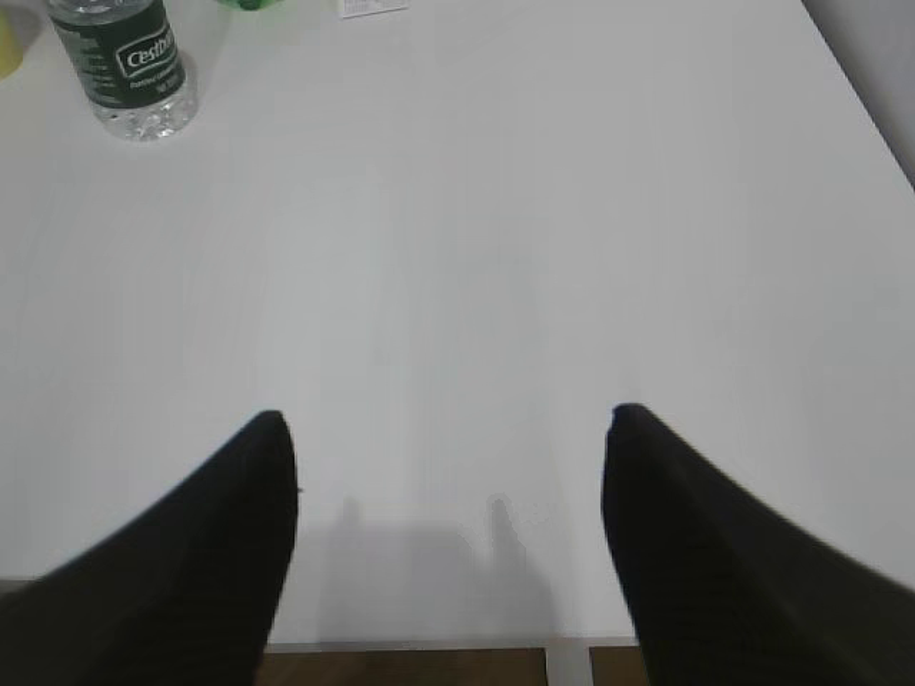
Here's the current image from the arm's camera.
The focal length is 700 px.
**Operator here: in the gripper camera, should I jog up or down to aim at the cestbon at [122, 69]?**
Up, in the camera frame.

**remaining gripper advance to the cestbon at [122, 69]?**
30.2cm from the fingertips.

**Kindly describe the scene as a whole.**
A plain white surface fills most of the view, and two dark, blurred gripper fingers reach in from the lower corners. At the upper left stands a clear plastic bottle with a green label, with parts of a yellow object, a green object and a small white object also visible along the top and left edges. A strip of brown is visible below the near edge of the surface.

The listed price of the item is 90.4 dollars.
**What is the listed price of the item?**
90.4 dollars

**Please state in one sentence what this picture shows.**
The picture shows a mostly empty white tabletop with a few partly visible items, including a labelled plastic bottle, along its far edge, and two dark gripper fingers in the foreground.

